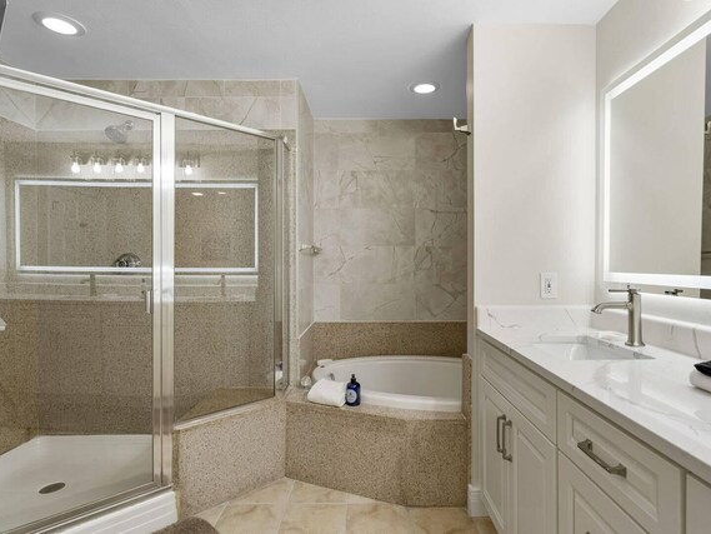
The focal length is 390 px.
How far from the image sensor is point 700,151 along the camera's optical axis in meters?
1.28

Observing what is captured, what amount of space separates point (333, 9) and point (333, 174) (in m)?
1.38

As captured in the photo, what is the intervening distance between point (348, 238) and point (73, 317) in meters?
1.77

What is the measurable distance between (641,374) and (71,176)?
94.9 inches

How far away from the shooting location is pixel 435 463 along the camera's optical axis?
1925mm

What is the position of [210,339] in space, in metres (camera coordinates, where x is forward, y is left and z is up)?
(2.16, 0.78, -0.39)

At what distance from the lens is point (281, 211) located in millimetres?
2438

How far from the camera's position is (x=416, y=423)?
1925 millimetres

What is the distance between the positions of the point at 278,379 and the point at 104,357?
888 millimetres

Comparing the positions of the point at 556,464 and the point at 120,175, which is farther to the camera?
the point at 120,175

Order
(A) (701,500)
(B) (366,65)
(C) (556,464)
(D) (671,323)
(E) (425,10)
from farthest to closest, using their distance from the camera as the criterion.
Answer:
(B) (366,65)
(E) (425,10)
(D) (671,323)
(C) (556,464)
(A) (701,500)

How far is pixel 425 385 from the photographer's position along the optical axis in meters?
2.86

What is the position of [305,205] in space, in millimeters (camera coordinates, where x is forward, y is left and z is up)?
(2713, 339, 420)

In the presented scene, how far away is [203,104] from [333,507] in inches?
95.6

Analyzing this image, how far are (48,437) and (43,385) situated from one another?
25 cm

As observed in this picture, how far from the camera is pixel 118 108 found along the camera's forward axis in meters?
1.81

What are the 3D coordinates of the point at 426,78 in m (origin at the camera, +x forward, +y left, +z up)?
(2.39, -0.44, 1.15)

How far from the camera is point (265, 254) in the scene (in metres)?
2.33

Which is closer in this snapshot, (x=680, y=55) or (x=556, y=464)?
(x=556, y=464)

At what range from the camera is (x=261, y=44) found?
2.09 m

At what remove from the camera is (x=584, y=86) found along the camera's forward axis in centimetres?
183

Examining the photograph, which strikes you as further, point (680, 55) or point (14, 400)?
point (14, 400)

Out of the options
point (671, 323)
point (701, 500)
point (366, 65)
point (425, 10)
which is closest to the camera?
point (701, 500)
